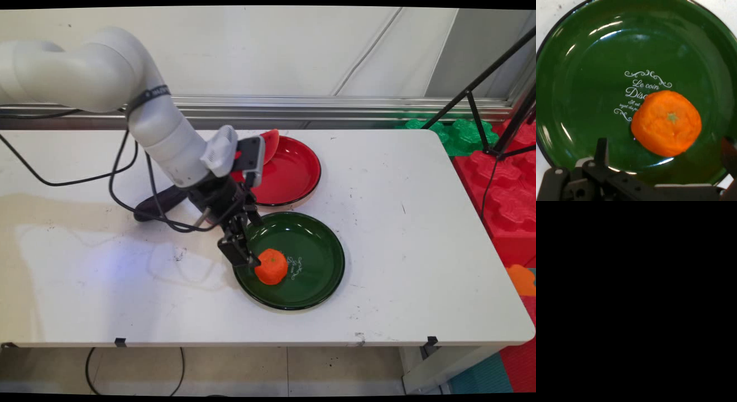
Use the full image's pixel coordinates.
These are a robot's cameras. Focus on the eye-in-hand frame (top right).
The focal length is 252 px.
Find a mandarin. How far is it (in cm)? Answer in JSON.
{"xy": [667, 123], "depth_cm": 22.8}
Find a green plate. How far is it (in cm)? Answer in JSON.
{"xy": [579, 83], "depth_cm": 28.0}
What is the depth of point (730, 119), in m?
0.264
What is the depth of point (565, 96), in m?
0.274
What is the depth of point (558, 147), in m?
0.249
